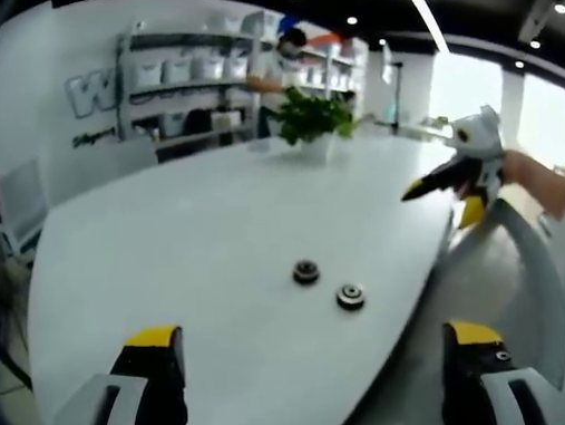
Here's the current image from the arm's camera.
measured depth of the surface at (x=463, y=141) (cm)	26.0
farther of the surface at (x=235, y=152) and the surface at (x=285, y=321)	surface at (x=235, y=152)
estimated depth of the surface at (x=202, y=395) (cm)	20.2
depth reading for the surface at (x=142, y=187) (cm)	78.2
measured depth of the surface at (x=410, y=30) (cm)	301.8
distance the surface at (x=235, y=152) to the surface at (x=383, y=219) (cm)	86.4
